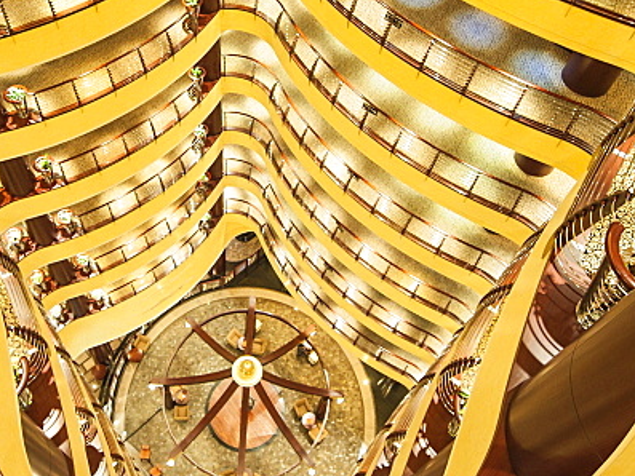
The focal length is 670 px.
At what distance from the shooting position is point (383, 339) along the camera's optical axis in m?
16.0

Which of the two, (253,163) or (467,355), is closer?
(467,355)

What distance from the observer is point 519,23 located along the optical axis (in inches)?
314

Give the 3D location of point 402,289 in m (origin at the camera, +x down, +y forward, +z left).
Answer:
(0.90, 13.51, -1.57)

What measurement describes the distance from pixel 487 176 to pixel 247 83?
6052 mm

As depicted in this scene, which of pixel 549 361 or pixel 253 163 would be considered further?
pixel 253 163

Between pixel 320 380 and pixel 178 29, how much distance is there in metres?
8.83

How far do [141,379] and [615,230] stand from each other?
13.2m

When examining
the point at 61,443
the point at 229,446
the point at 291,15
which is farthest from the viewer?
the point at 229,446

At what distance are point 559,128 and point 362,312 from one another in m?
7.36

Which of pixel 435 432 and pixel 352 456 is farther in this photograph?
pixel 352 456

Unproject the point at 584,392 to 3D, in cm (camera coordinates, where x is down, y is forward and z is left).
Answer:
(90, 452, -162)

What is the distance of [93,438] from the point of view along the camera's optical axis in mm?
8610

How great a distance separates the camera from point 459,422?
6800 mm

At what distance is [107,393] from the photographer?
1616 cm

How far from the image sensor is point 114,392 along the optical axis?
638 inches

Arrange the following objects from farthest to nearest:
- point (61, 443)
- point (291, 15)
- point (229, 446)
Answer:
point (229, 446), point (291, 15), point (61, 443)

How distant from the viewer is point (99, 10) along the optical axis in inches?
358

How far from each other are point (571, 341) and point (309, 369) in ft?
37.6

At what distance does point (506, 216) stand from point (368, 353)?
7068 millimetres

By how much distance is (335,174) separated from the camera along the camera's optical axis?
1262cm

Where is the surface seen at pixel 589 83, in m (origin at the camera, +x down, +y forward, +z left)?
(-2.09, 9.00, -3.56)

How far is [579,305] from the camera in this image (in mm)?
5583
